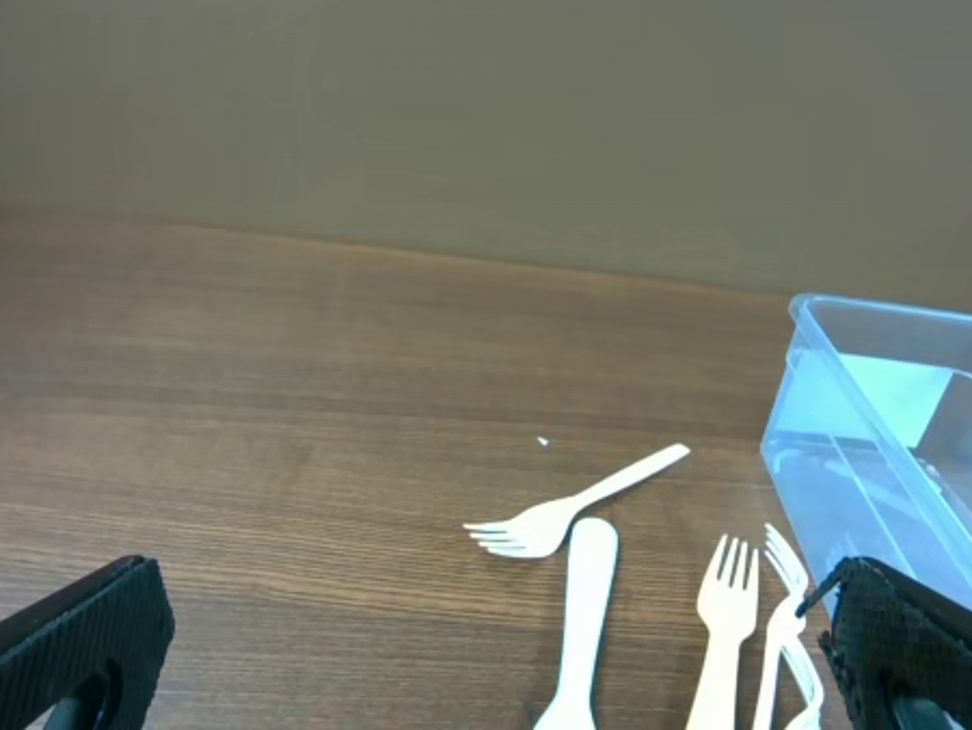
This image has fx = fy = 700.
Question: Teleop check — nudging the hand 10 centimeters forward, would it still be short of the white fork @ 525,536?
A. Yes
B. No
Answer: A

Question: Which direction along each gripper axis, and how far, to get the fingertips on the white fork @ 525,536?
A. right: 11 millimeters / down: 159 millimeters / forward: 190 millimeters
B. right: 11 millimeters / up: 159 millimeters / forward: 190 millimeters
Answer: A

